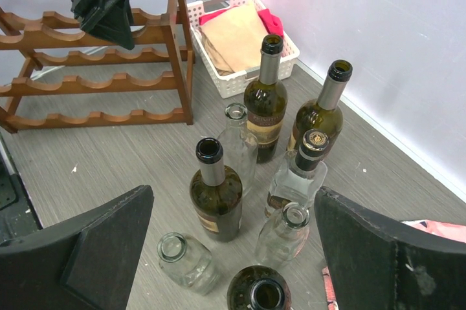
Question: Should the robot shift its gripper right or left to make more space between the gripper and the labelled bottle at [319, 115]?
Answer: left

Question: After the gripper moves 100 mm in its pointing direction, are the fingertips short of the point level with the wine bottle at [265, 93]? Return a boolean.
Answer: True

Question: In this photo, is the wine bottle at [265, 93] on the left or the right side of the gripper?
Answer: right

